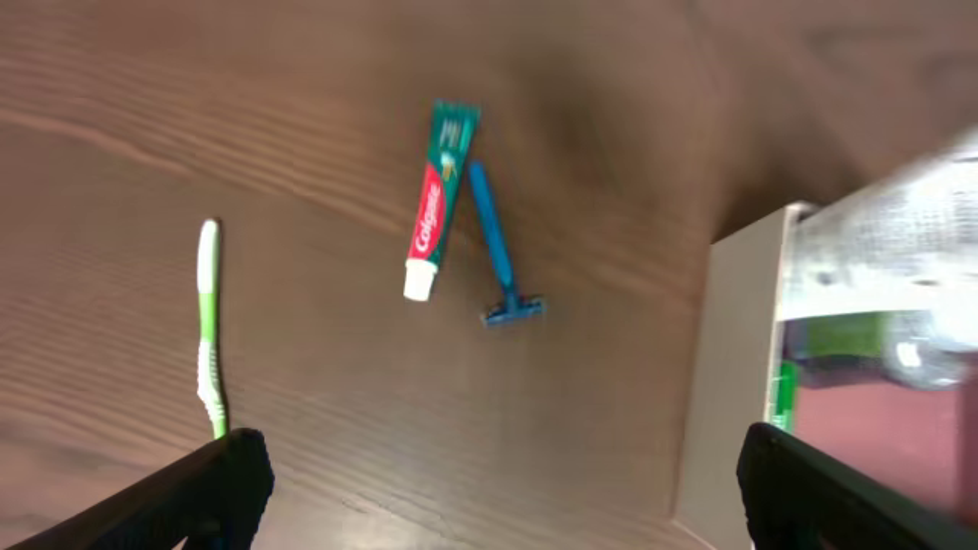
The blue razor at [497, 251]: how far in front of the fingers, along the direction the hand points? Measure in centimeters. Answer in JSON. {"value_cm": 23.0}
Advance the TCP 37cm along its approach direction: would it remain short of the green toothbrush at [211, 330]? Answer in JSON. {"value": false}
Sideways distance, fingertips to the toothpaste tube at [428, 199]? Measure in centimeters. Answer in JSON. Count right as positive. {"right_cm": -4.3}
